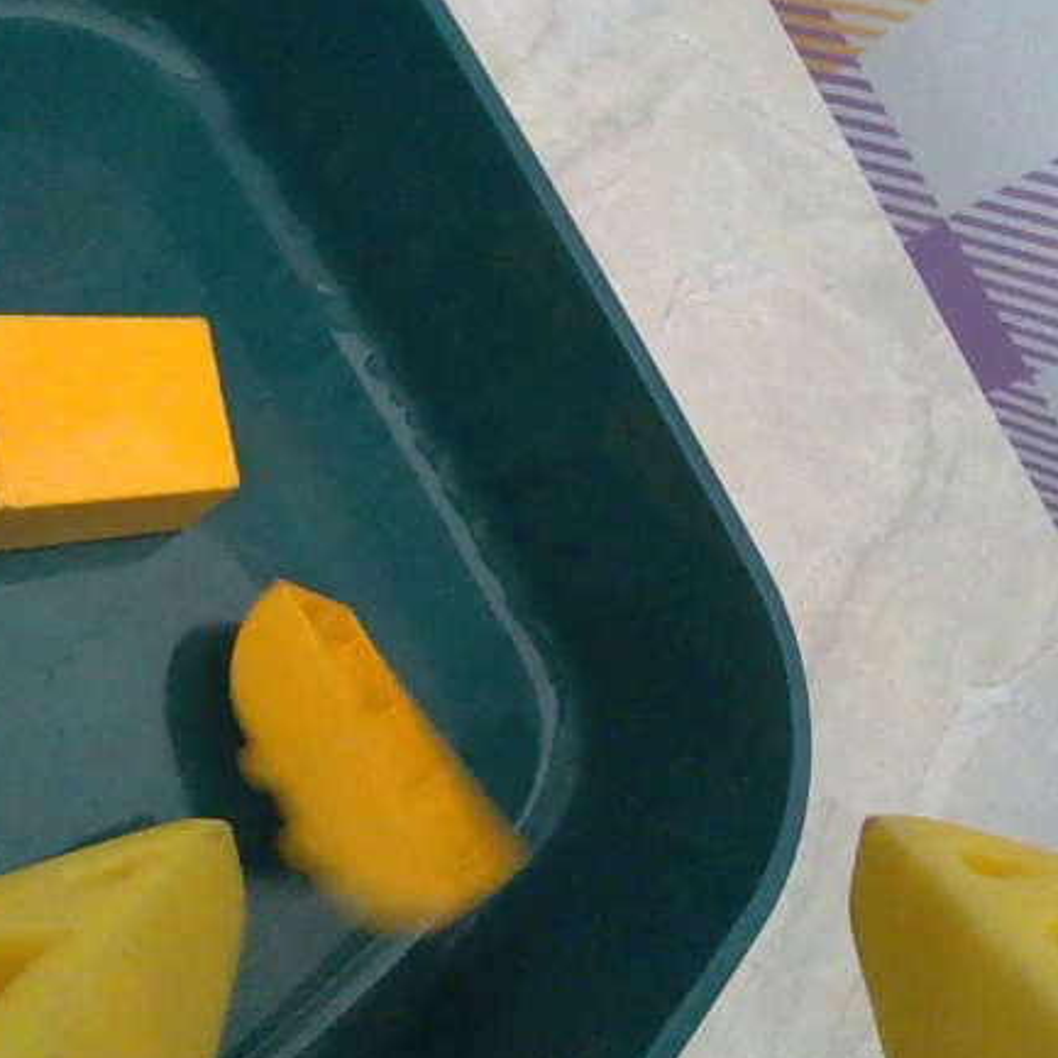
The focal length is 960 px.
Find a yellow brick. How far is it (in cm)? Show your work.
Position in the image: (89, 428)
Edge pixels: (64, 317), (90, 538)
Size in pixels = sqrt((90 - 64)^2 + (538 - 317)^2) = 223 px
True size: about 3.9 cm
Depth = focal length * true size / size in pixels = 960 * 3.9 / 223 = 16.8 cm
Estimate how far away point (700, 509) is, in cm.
19.3
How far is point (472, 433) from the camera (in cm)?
22.2
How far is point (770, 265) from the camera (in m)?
0.34
